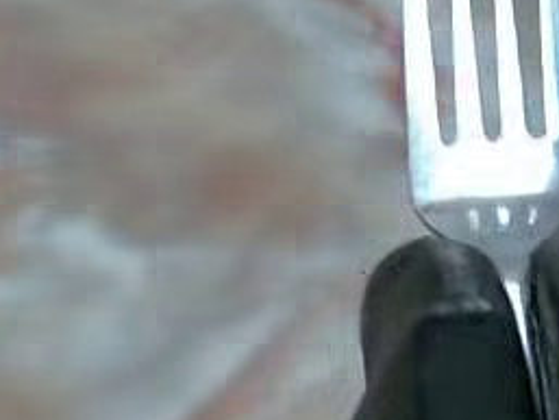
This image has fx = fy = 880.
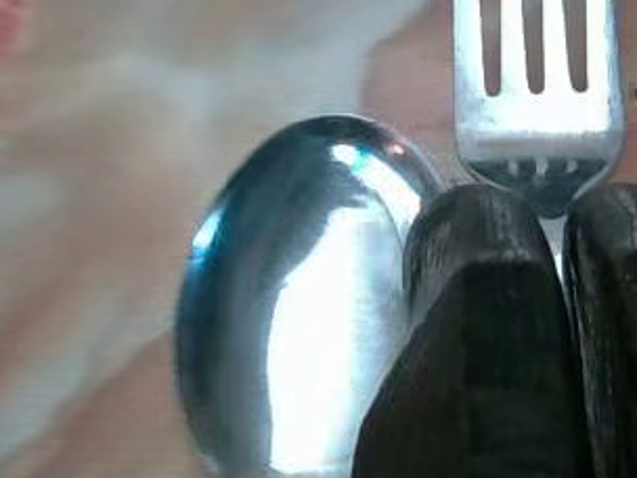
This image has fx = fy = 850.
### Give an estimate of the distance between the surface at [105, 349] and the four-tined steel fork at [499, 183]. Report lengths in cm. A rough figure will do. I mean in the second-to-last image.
12 cm.

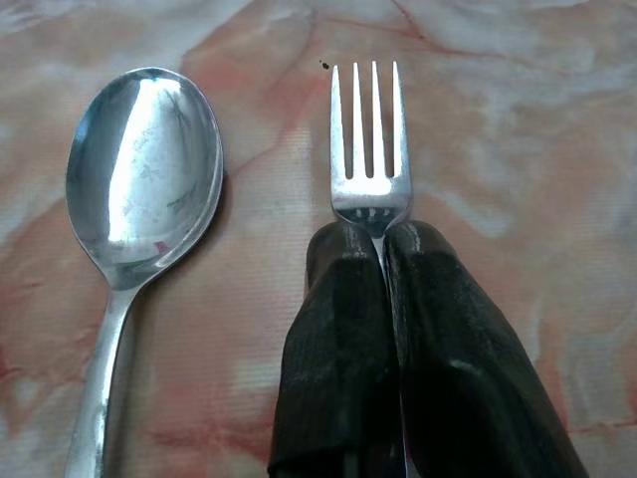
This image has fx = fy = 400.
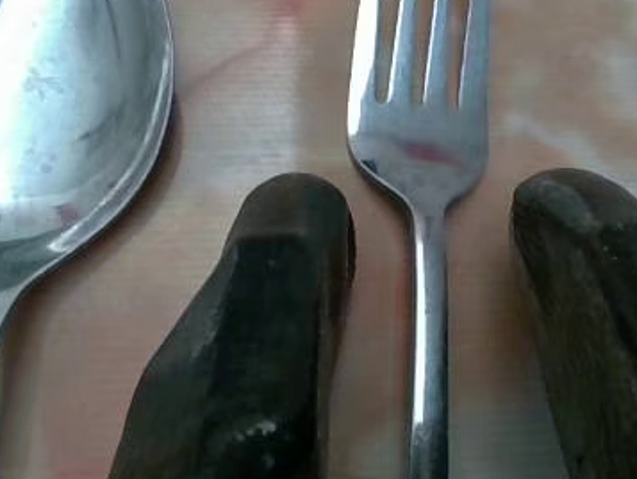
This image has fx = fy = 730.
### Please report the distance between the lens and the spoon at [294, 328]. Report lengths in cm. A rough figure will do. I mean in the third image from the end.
11 cm.

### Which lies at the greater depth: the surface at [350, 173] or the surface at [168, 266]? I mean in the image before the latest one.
The surface at [350, 173].

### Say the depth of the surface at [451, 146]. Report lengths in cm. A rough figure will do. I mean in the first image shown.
12 cm.

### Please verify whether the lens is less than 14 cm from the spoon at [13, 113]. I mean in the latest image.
Yes.

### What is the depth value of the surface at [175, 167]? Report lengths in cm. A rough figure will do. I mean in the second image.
15 cm.

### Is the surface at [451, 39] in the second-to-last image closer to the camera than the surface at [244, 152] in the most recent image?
No.

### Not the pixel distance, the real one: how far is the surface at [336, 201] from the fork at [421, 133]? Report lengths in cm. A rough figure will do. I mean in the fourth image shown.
2 cm.

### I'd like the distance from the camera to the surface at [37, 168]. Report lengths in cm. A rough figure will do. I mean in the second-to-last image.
12 cm.

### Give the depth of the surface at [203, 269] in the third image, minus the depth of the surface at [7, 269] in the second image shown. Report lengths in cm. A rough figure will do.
-4 cm.

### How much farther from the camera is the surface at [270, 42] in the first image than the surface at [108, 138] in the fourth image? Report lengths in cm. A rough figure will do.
19 cm.

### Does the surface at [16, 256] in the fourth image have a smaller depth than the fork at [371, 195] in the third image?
Yes.

